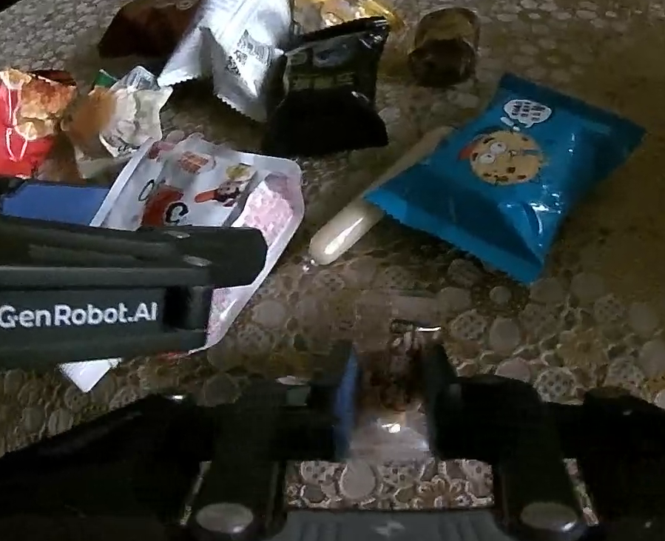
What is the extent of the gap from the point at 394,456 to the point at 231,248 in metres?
0.071

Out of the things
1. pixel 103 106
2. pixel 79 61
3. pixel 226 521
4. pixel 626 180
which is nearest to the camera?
pixel 226 521

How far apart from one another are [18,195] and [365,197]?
0.420 feet

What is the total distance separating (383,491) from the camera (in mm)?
151

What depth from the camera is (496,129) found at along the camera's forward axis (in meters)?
0.188

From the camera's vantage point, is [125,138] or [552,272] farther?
[125,138]

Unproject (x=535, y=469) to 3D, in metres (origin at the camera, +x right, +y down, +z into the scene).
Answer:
(0.026, 0.026, 0.065)

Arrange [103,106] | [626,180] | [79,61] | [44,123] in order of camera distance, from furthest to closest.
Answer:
[79,61], [44,123], [103,106], [626,180]

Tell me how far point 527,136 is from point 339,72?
89mm

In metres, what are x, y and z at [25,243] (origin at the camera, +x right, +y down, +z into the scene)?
(-0.058, -0.004, 0.094)

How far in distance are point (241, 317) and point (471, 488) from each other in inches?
3.85

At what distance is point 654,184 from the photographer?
0.192 meters

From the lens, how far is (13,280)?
0.084 meters

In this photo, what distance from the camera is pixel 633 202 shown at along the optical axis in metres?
0.190

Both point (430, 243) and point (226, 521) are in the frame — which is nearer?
point (226, 521)

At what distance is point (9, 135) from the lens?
10.03 inches

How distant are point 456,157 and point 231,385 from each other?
11.0cm

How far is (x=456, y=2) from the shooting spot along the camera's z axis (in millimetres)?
296

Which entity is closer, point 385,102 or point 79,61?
point 385,102

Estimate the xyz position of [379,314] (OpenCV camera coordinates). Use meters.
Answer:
(0.016, 0.015, 0.186)

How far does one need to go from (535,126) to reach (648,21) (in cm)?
15.7

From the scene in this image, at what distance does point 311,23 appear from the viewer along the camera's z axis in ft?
0.847

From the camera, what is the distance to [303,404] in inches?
3.58
